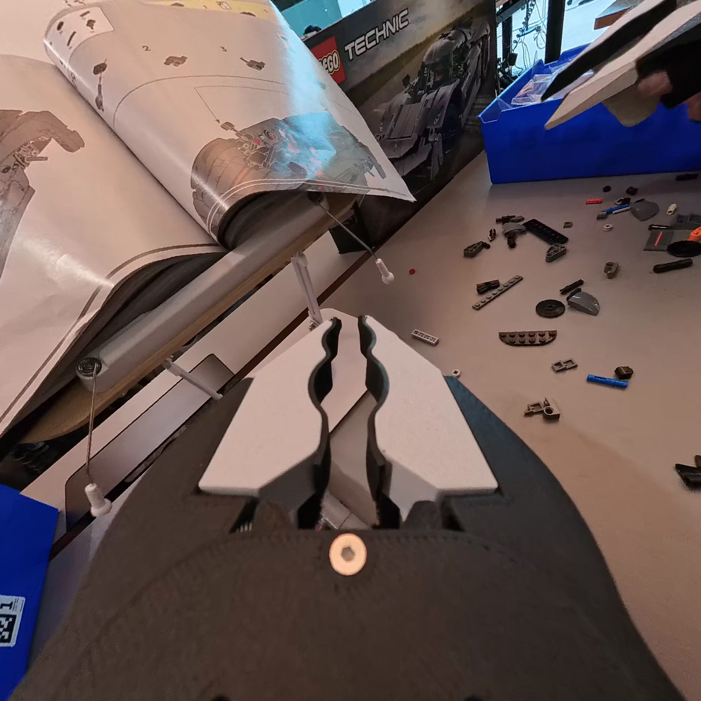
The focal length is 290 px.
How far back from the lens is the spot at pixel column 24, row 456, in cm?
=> 143.3 cm
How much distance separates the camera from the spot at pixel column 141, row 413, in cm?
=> 44.4 cm
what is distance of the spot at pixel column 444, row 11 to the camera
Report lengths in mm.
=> 415 mm
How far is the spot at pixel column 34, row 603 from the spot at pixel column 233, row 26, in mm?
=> 556 mm
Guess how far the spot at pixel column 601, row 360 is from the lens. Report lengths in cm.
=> 24.2 cm
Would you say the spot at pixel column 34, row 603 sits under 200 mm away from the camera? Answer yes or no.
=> no
